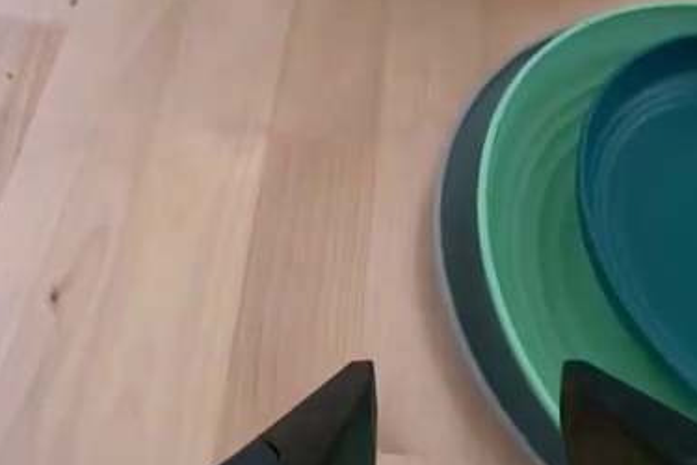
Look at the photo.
Question: how far to the grey plate near <463, 261> from the fingertips
Use centimetres. Digits only.
Answer: 10.9

